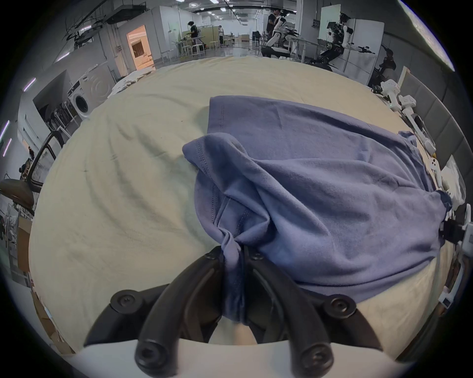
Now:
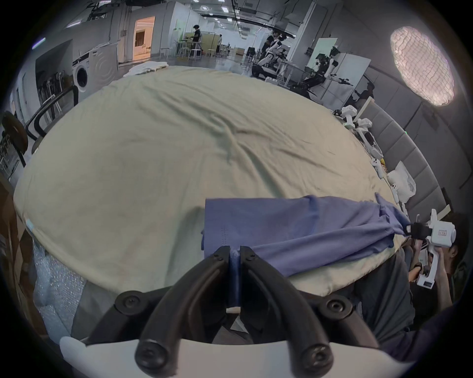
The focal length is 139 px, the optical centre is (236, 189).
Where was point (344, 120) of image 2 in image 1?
[387, 100]
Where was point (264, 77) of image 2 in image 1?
[277, 58]
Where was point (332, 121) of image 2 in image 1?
[379, 105]
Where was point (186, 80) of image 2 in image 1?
[162, 85]
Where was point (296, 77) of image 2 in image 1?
[311, 52]
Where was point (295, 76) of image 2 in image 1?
[310, 52]
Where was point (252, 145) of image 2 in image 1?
hidden
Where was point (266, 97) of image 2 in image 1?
[289, 80]
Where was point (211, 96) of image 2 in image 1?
[186, 105]
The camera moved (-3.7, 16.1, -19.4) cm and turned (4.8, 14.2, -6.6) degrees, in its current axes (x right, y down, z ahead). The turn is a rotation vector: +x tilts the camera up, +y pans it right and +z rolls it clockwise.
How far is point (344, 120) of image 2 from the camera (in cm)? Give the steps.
Same point in image 1: (387, 100)
Lens distortion: too large to triangulate
Depth by eye ~ 80.3 cm
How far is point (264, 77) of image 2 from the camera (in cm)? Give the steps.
Same point in image 1: (277, 58)
Lens distortion: too large to triangulate
Depth by eye ~ 283.3 cm
